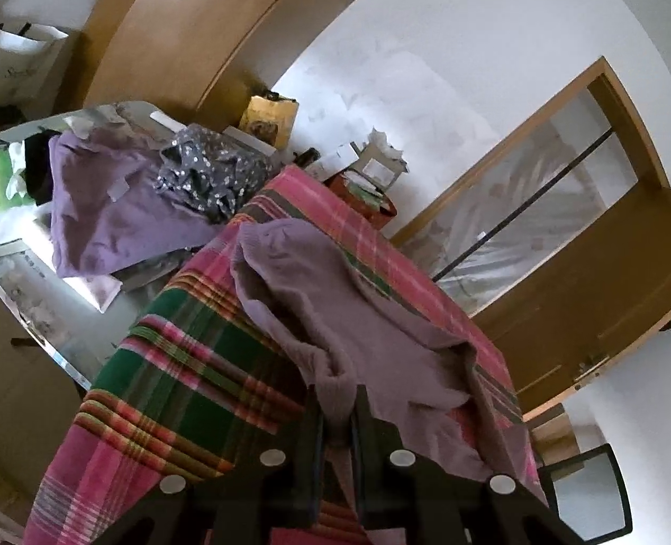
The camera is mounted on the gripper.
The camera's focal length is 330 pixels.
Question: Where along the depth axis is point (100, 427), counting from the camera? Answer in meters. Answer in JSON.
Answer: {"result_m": 0.14}

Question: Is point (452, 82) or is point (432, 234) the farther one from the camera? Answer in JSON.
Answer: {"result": "point (432, 234)"}

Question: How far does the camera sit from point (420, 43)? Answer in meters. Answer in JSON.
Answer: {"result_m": 1.17}

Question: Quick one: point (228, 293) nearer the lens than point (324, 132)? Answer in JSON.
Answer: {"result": true}

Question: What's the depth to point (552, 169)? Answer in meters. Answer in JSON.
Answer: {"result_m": 1.53}

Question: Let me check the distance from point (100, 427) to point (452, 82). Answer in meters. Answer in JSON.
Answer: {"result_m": 1.60}

